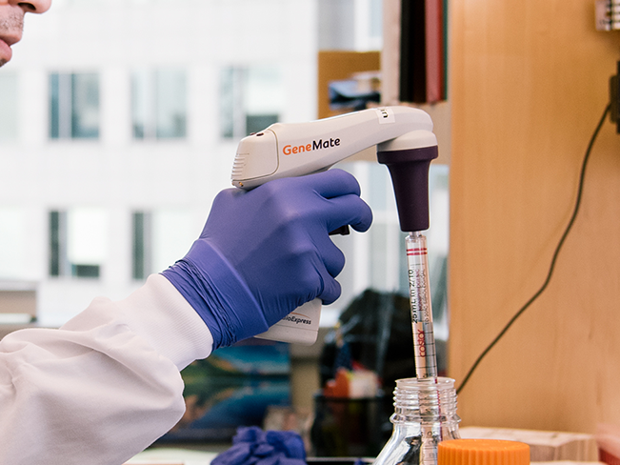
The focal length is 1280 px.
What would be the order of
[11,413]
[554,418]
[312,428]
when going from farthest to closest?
[312,428] > [554,418] > [11,413]

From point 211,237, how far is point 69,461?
22 cm

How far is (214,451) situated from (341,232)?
69.9 inches

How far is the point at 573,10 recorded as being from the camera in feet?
5.64

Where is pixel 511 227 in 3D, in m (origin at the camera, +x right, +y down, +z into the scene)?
(0.27, -0.01, 1.71)

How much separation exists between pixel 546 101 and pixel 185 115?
62.7 inches

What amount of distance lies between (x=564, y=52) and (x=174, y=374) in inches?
37.2

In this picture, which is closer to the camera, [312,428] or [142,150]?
[312,428]

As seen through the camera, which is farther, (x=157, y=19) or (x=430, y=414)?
(x=157, y=19)

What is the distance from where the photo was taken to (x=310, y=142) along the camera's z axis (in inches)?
41.9

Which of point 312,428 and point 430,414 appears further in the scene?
point 312,428

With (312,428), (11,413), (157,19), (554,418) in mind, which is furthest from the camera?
(157,19)

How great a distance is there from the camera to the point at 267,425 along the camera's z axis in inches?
110

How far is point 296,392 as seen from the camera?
3029 mm

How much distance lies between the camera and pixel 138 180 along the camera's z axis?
126 inches

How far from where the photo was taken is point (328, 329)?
2.98m

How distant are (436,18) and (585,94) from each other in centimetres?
26

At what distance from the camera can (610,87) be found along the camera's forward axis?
171cm

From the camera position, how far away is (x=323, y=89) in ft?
8.32

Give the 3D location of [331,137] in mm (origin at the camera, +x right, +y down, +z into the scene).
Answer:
(18, -79, 1058)

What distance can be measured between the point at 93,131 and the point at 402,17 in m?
1.38

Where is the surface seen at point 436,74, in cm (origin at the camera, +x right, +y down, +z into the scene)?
(19, -23, 187)

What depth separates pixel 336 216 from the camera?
1066 mm
